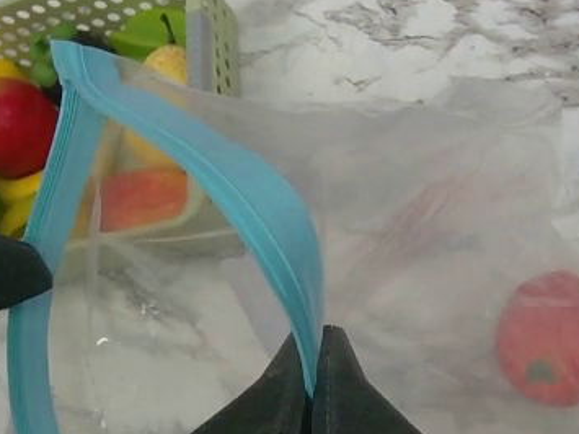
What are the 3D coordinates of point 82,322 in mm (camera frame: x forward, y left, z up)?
(502, 158, -81)

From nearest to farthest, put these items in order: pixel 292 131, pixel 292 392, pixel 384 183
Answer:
pixel 292 392 < pixel 384 183 < pixel 292 131

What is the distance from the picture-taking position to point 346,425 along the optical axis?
8.7cm

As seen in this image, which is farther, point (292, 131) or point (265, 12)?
point (265, 12)

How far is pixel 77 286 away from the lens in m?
0.514

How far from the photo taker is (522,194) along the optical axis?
388 millimetres

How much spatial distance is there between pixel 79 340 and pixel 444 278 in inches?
11.21

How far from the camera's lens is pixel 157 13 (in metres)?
0.495

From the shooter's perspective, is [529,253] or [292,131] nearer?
[529,253]

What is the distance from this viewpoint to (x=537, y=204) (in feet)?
1.257

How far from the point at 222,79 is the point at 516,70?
201 millimetres

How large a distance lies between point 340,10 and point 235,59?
8.6 cm

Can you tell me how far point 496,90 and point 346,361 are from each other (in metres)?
0.344

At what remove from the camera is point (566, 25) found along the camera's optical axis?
16.17 inches

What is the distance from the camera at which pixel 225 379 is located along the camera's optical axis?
43.8cm

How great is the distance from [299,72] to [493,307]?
22.8cm

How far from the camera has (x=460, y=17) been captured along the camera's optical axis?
444mm

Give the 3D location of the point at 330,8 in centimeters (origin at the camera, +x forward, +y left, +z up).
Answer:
(49.1, -3.2, 15.6)

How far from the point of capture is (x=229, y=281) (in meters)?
0.453

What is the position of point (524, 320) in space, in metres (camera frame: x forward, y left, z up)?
(0.358, -0.136, -0.060)

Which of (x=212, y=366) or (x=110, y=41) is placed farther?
(x=110, y=41)

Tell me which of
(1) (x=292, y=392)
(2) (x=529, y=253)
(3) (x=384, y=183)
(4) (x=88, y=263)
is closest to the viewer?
(1) (x=292, y=392)

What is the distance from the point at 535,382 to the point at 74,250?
334mm
